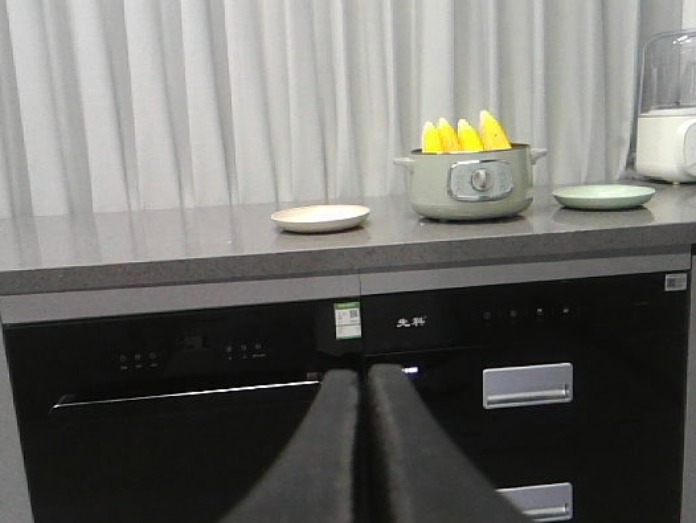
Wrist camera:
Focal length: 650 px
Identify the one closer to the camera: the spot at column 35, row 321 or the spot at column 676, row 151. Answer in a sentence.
Out of the spot at column 35, row 321 and the spot at column 676, row 151, closest to the camera is the spot at column 35, row 321.

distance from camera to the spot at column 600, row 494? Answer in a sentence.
The range from the camera to the spot at column 600, row 494 is 1.24 m.

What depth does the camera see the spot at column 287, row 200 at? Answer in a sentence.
The spot at column 287, row 200 appears at a camera distance of 1.70 m.

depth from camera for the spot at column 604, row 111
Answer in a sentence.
The spot at column 604, row 111 appears at a camera distance of 1.78 m.

